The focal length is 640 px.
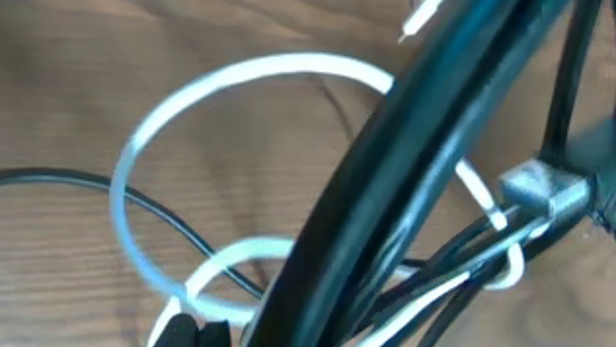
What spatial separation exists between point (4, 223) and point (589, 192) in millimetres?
235

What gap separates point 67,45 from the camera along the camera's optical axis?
283 millimetres

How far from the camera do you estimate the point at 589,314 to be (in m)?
0.55

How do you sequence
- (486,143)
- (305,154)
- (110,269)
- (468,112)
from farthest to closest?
(486,143) → (305,154) → (110,269) → (468,112)

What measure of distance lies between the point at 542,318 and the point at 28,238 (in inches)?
15.23

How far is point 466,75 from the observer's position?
0.222 ft

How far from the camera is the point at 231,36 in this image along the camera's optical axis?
347mm

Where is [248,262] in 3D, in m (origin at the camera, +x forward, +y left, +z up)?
(0.334, 0.032, -0.046)

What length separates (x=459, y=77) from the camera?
6.8 centimetres

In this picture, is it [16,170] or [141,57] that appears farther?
[141,57]

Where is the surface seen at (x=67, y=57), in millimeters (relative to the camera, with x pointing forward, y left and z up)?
(282, 113, 54)

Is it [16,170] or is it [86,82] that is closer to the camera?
[16,170]

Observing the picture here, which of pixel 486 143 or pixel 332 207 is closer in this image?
pixel 332 207

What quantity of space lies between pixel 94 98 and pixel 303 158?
129 millimetres

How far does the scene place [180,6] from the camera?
0.33 metres

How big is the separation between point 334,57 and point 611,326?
0.35 metres

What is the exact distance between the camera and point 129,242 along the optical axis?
28.9 cm

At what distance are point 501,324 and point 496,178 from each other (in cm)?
10.5

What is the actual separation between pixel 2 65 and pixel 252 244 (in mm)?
151

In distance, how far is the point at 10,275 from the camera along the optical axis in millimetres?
253

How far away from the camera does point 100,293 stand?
27.8 centimetres

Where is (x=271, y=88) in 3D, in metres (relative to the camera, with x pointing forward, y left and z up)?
(0.361, 0.021, 0.049)

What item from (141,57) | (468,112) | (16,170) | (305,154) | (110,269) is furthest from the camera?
(305,154)
